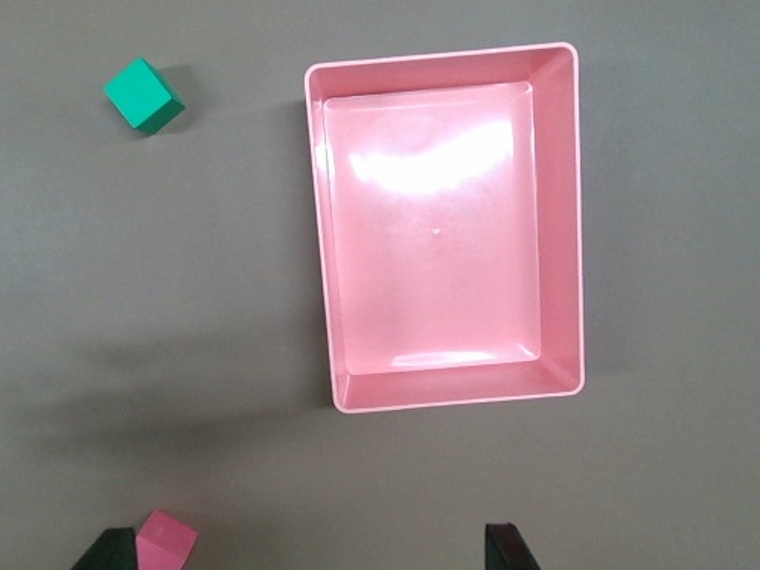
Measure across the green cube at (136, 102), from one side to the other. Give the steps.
Real size ≈ 5.2 cm
Edges: (122, 115), (163, 81)
Size in the image = √((163 - 122)² + (115 - 81)²) = 53 px
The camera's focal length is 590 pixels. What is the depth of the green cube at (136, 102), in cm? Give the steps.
Distance = focal length · real size / size in the image = 590 · 5.2 / 53 = 57.9 cm
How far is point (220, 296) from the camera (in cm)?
65.1
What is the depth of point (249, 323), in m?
0.657
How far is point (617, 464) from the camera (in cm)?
68.1
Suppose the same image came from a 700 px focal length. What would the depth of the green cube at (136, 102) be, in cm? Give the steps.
Distance = focal length · real size / size in the image = 700 · 5.2 / 53 = 68.7 cm
